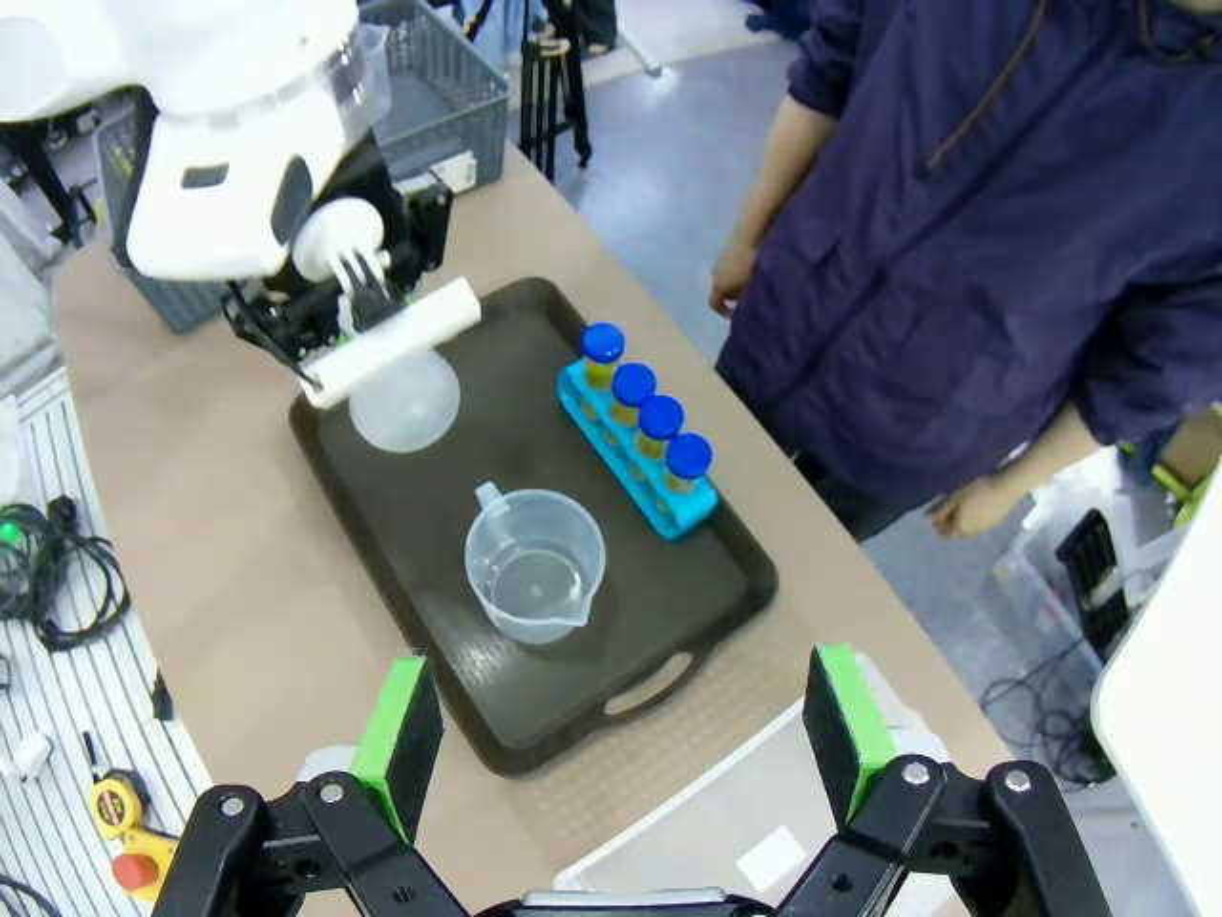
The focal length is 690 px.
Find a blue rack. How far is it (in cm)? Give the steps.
Location: (673, 514)
Edges: (567, 366), (697, 524)
Span in the image = sqrt((697 - 567)**2 + (524 - 366)**2) = 205 px
Actual span ~ 17.5 cm
Depth = focal length * actual span / span in the image = 690 * 17.5 / 205 = 58.9 cm
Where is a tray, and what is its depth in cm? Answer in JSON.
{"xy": [673, 600], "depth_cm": 57.8}
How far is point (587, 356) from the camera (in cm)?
54.4
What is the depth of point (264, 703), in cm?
51.1
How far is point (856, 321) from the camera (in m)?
0.604
